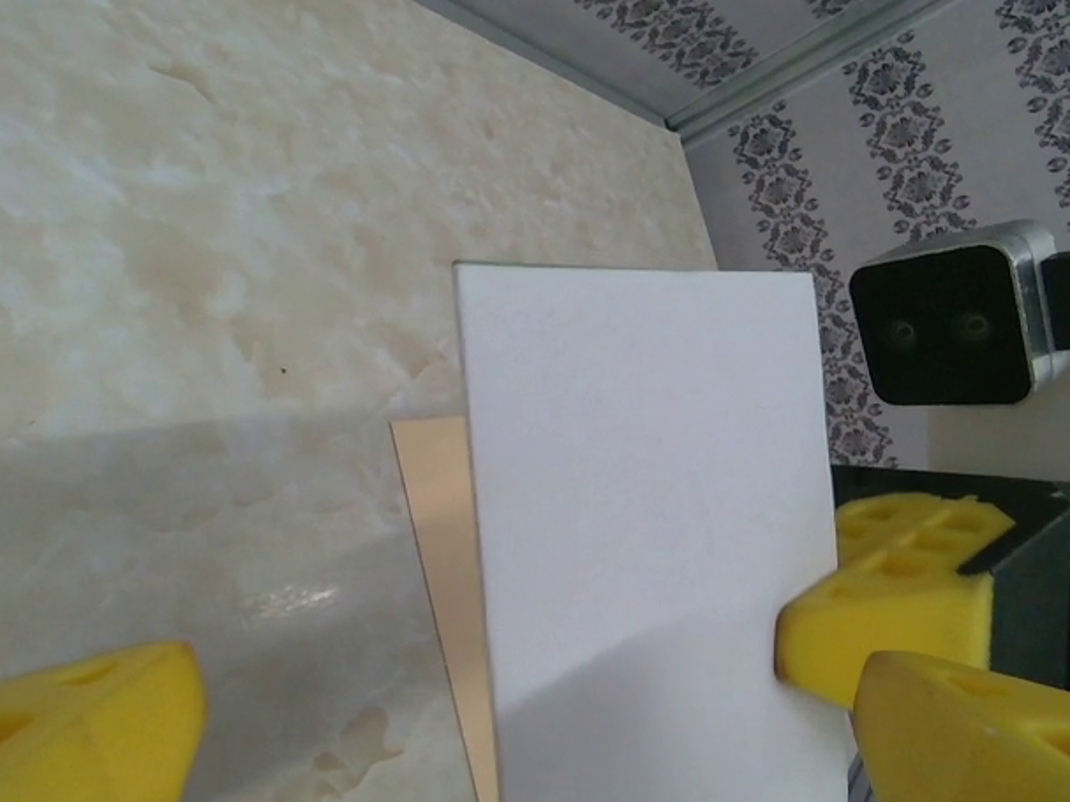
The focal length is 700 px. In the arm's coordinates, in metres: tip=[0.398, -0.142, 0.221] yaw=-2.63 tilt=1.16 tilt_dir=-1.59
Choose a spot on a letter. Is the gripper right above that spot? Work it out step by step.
Letter: at (642, 529)
Going straight down, the gripper lands at: (478, 686)
Gap right in the image ≈ 0.023 m
Gap up in the image ≈ 0.026 m
Image right, in the arm's axes = (cos(yaw), sin(yaw)) = (cos(-2.63), sin(-2.63)) = (-0.872, -0.490)
Image up, in the arm's axes = (-sin(yaw), cos(yaw)) = (0.490, -0.872)
Move = gap right × image right + gap up × image up = 0.023 × (-0.872, -0.490) + 0.026 × (0.490, -0.872) = (-0.007, -0.034) m
Goal = tip + move = (0.398, -0.142) + (-0.007, -0.034) = (0.391, -0.176) m
Distance to move = √((-0.007)² + (-0.034)²) = 0.035 m
Lined up (within 0.02 m)? 0.035 ≥ 0.02, so no
